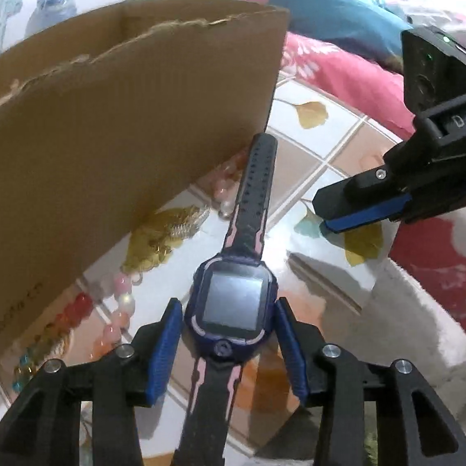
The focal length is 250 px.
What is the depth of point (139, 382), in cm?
6.4
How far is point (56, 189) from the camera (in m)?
0.085
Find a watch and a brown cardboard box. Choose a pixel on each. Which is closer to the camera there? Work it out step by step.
Watch: at (227, 317), depth ≈ 10.3 cm
Brown cardboard box: at (77, 132), depth ≈ 7.6 cm
Comparison: 7.6 < 10.3
Closer: brown cardboard box
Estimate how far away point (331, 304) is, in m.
0.128
